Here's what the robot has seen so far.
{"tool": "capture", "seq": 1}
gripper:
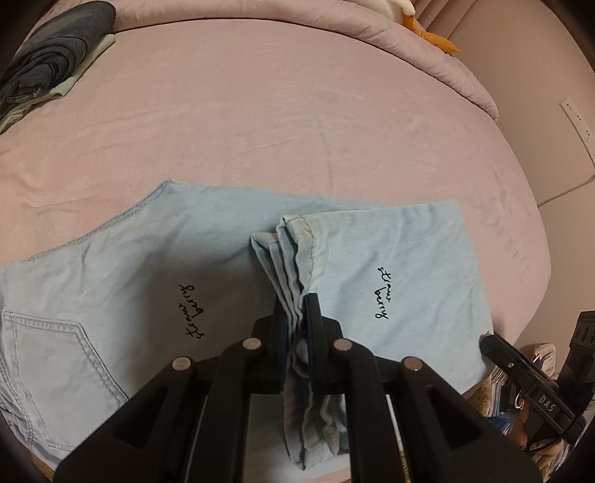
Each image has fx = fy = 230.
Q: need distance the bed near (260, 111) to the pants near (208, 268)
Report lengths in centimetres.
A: That's roughly 15.6 cm.
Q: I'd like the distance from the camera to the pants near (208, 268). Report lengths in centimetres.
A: Roughly 12.0 cm from the viewpoint.
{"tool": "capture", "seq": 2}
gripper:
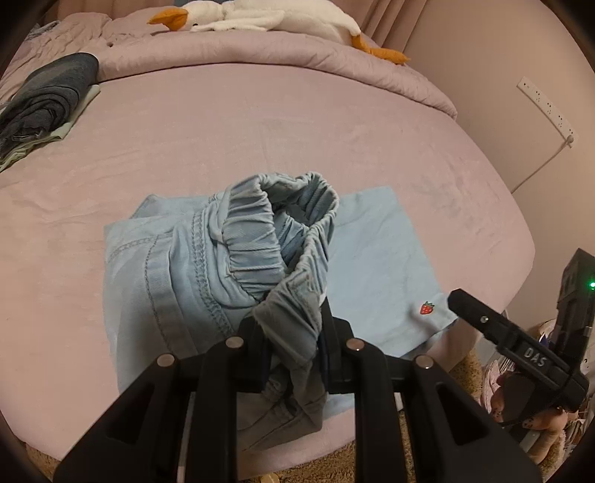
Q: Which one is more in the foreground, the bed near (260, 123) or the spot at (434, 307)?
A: Pretty sure it's the spot at (434, 307).
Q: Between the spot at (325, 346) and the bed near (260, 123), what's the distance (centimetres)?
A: ~30.7 cm
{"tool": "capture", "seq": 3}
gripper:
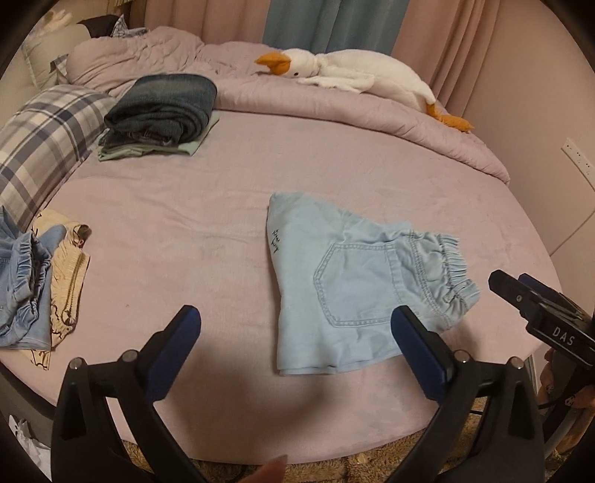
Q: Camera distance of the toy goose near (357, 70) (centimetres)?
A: It's 62.4 cm away.
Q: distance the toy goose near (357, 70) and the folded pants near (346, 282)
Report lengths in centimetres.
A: About 77.6 cm apart.
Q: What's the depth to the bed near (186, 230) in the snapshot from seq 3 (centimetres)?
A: 27.3 cm or so.
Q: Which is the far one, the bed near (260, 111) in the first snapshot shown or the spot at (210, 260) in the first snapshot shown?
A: That's the bed near (260, 111) in the first snapshot shown.
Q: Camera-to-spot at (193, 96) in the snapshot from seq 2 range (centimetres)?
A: 29.9 cm, roughly.
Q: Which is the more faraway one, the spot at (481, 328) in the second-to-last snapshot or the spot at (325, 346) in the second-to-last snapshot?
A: The spot at (481, 328) in the second-to-last snapshot is farther.
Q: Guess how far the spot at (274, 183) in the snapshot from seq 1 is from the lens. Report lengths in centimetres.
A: Roughly 16.6 cm from the viewpoint.
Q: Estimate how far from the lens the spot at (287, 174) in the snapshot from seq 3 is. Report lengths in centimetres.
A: 38.3 cm, roughly.
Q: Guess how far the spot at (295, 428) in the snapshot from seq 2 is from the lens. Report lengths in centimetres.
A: The camera is 9.8 cm from the spot at (295, 428) in the snapshot from seq 2.
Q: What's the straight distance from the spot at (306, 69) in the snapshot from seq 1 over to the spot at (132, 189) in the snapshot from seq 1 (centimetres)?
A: Roughly 25.9 cm.
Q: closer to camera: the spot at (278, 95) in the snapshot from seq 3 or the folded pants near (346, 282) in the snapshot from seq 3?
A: Going with the folded pants near (346, 282) in the snapshot from seq 3.
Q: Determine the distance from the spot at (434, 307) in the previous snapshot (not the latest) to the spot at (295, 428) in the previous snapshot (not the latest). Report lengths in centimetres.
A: Straight line: 17.9 cm.
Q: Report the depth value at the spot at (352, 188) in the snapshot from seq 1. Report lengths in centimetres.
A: I'd estimate 18.6 cm.
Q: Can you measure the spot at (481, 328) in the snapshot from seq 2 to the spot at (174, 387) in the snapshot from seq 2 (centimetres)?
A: roughly 18.1 cm
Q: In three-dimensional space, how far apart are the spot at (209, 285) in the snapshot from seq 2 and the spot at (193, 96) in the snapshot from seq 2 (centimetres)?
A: approx 35.5 cm
